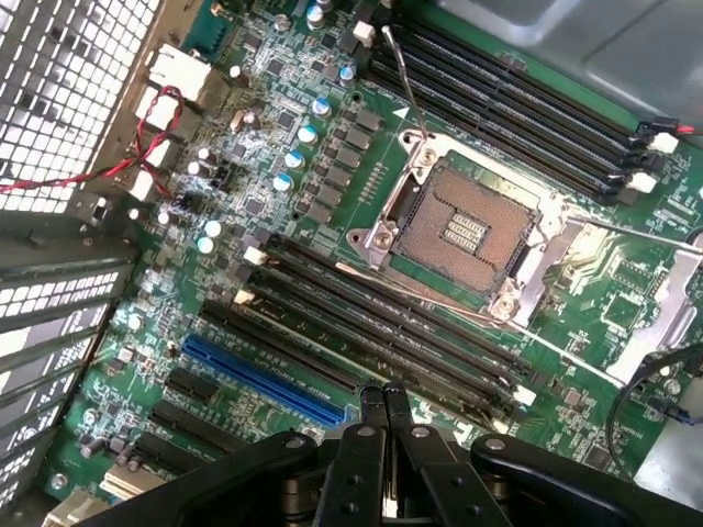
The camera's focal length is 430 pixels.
Which of the image's two halves, right or left, should you print if you want the empty processor socket out of the print?
Answer: left
If you faced the camera, which of your ears, right or left, would be farther from the empty processor socket?
Answer: right
